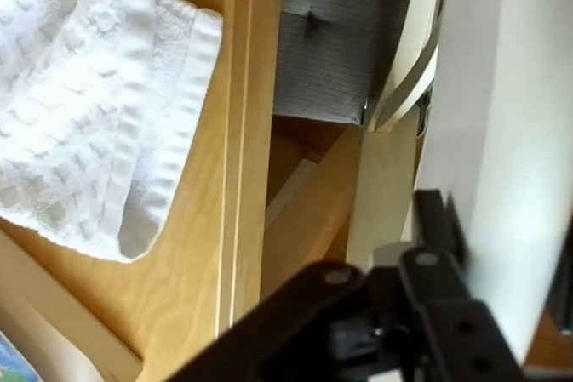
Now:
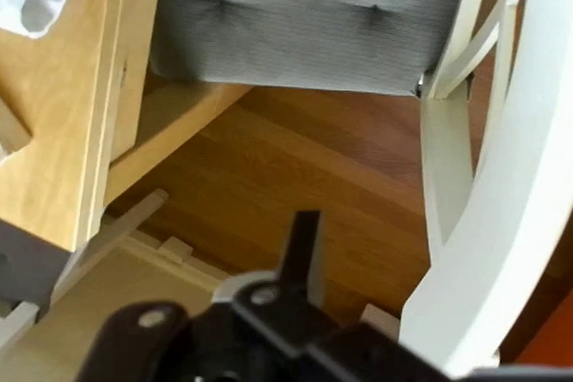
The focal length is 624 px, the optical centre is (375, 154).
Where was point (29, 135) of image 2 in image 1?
[139, 361]
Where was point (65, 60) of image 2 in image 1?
[176, 270]
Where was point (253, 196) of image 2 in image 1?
hidden
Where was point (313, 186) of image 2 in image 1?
hidden
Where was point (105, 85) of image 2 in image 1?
[228, 289]
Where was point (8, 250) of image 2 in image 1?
out of view
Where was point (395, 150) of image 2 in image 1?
hidden
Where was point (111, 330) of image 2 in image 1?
on the gripper
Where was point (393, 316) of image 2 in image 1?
out of view
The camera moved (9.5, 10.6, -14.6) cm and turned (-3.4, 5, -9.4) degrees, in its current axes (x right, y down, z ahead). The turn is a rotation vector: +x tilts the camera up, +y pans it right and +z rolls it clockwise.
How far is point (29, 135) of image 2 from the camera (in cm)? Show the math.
In image 1: (139, 361)
Lens distortion: small
Corrected for the turn = (139, 361) rotated by (3.4, -5, 9.4) degrees = (50, 282)
Disparity in y = 282 − 135 = 147 px
Pixels from centre = 282 − 154 = 128 px
Depth = (focal length × move down − pixels from centre × move ahead) / disparity = (624 × 10.6 − 128 × (-14.6)) / 147 = (6614.4 − (-1868.8)) / 147 = 8483.2 / 147 = 57.7 cm
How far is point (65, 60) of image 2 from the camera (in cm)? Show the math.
In image 1: (176, 270)
Lens distortion: small
Corrected for the turn = (176, 270) rotated by (3.4, -5, 9.4) degrees = (102, 196)
Disparity in y = 196 − 60 = 136 px
Pixels from centre = 196 − 154 = 42 px
Depth = (focal length × move down − pixels from centre × move ahead) / disparity = (624 × 10.6 − 42 × (-14.6)) / 136 = (6614.4 − (-613.2)) / 136 = 7227.6 / 136 = 53.1 cm
